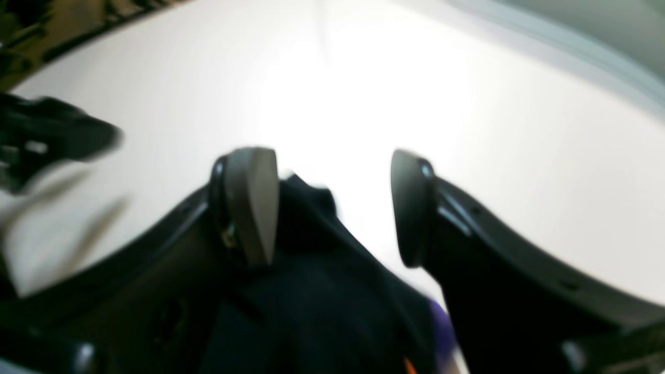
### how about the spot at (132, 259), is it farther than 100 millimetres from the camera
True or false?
false

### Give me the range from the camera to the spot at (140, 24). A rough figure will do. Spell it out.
four hundred fifty-three millimetres

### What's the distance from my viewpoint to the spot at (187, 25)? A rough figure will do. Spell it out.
four hundred forty-nine millimetres

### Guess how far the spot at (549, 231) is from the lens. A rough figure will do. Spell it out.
two hundred seventy-two millimetres

